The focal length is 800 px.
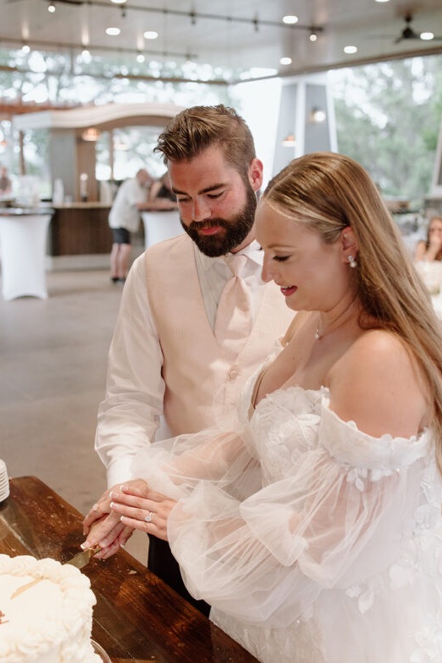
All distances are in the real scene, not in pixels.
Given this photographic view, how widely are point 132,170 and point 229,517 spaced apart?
1805cm

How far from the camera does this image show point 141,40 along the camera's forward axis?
15199 mm

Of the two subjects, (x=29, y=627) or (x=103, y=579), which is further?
(x=103, y=579)

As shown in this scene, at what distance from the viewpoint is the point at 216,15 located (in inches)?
508

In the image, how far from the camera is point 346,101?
24.1 metres

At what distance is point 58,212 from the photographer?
14.4 metres

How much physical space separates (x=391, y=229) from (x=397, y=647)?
75 centimetres

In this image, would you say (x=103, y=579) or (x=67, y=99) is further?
(x=67, y=99)

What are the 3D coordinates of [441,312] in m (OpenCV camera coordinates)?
(1.51, -0.13, 5.44)

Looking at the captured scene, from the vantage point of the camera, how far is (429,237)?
24.5 feet

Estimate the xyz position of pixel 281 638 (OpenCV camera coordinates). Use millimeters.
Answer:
(111, 567, 1484)

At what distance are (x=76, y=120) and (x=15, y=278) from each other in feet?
16.1

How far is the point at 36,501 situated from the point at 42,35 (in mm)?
14476

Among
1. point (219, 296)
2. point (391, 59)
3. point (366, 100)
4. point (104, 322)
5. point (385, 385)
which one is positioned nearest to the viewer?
point (385, 385)

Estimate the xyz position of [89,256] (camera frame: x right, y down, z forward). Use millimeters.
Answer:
(-2448, -1395, 14834)

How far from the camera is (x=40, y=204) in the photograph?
14.9 meters

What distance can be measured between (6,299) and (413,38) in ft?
24.3

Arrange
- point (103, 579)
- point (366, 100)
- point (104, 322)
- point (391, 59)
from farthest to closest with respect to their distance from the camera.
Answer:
point (366, 100)
point (391, 59)
point (104, 322)
point (103, 579)

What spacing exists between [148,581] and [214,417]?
1.82ft

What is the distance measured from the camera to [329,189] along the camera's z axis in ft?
4.77

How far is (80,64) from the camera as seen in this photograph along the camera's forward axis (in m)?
19.0

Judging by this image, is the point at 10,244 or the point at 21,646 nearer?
the point at 21,646

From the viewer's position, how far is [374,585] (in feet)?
4.74
